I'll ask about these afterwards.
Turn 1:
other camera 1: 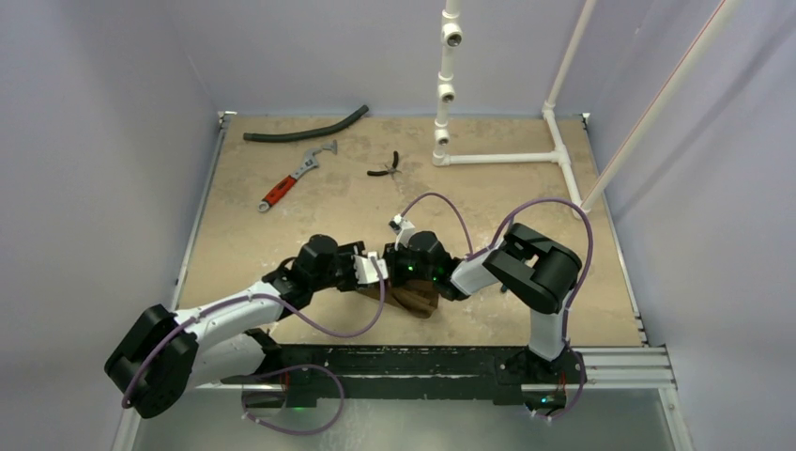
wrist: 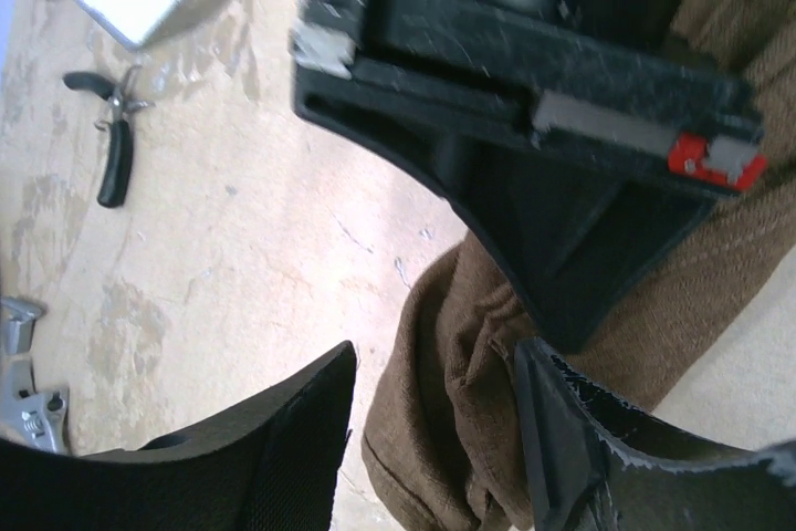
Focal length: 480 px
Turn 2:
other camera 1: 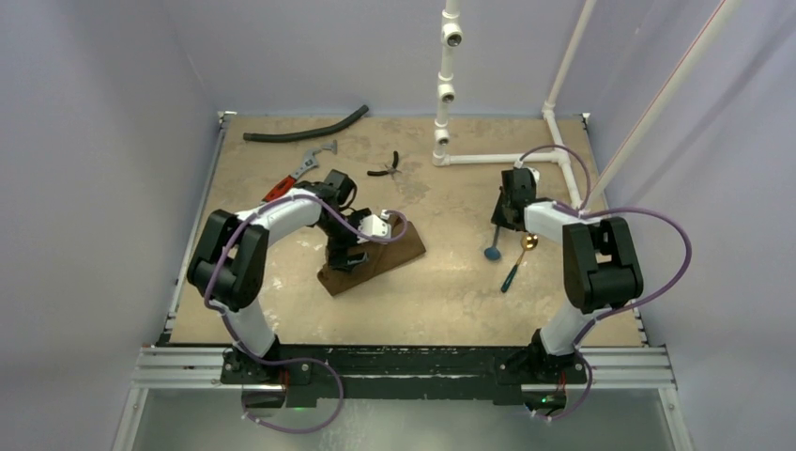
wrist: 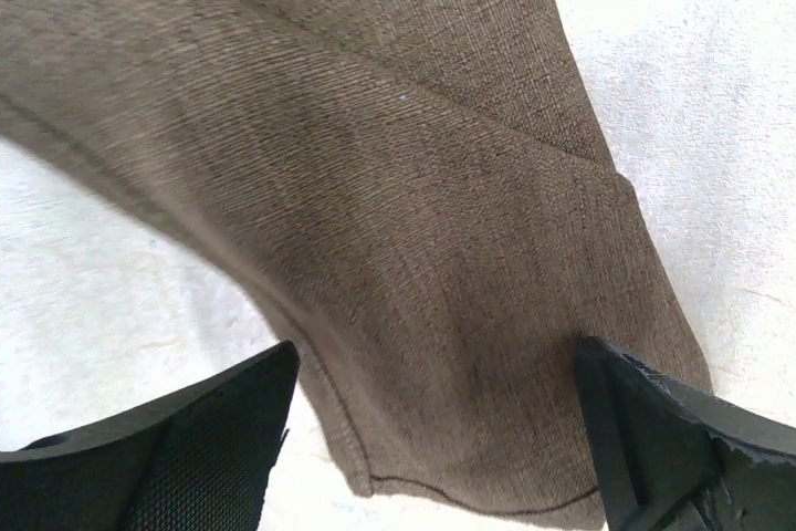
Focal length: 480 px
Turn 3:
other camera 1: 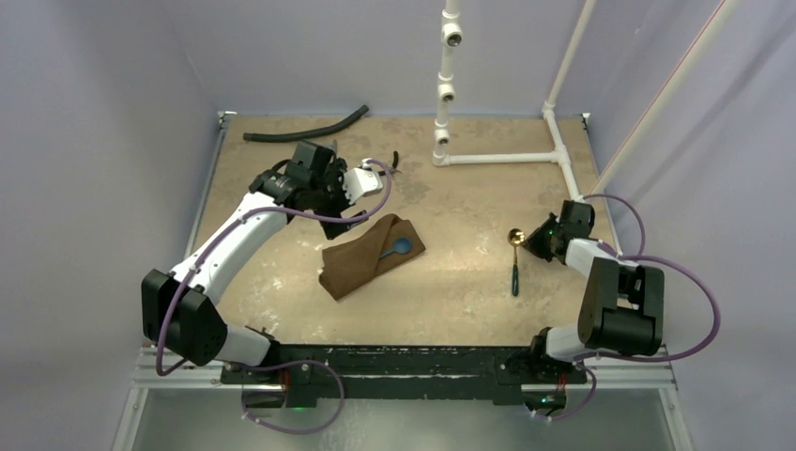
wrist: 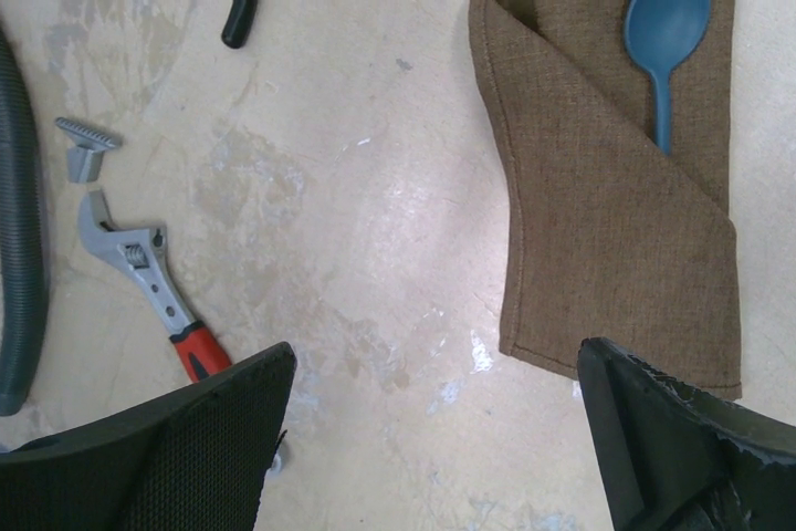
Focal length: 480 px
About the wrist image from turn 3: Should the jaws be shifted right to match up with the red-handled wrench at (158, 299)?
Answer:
No
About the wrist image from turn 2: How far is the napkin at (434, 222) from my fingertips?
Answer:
4.1 cm
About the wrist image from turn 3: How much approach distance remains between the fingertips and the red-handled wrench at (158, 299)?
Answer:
14.4 cm
